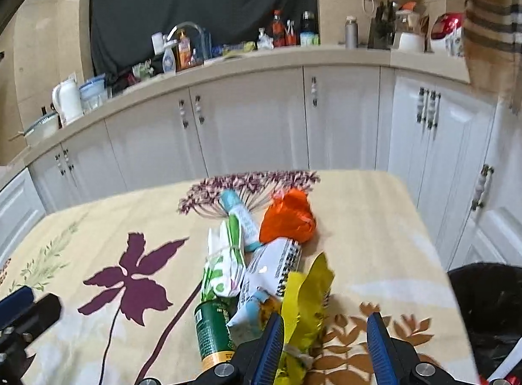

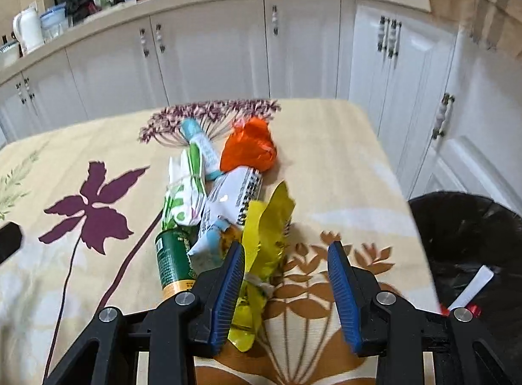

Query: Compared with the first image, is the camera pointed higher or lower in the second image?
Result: Lower.
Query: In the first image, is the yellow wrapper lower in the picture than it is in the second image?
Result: Yes.
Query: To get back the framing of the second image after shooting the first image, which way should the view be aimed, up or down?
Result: Down.
